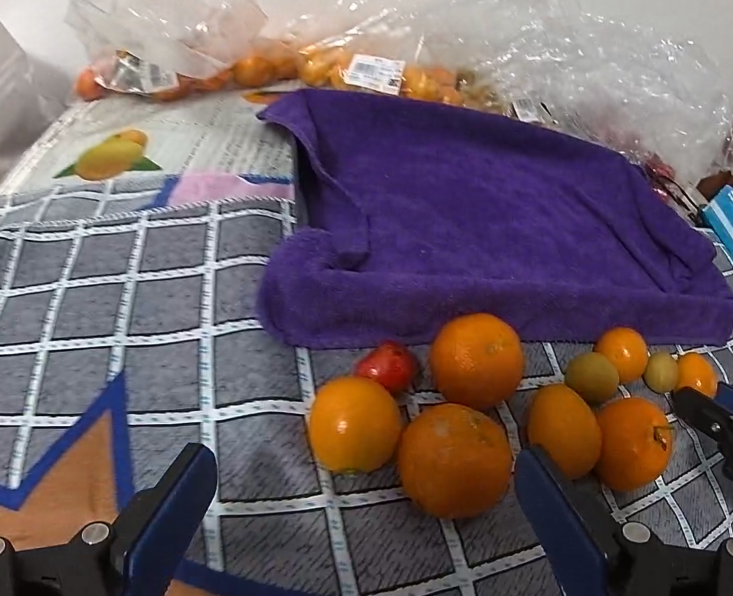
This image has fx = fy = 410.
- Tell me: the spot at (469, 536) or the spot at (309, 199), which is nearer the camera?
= spot at (469, 536)
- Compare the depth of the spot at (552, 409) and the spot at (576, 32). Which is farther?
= spot at (576, 32)
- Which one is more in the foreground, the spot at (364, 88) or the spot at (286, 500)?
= spot at (286, 500)
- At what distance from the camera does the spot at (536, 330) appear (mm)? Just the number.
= 188
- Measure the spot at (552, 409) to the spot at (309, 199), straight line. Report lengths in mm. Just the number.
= 165
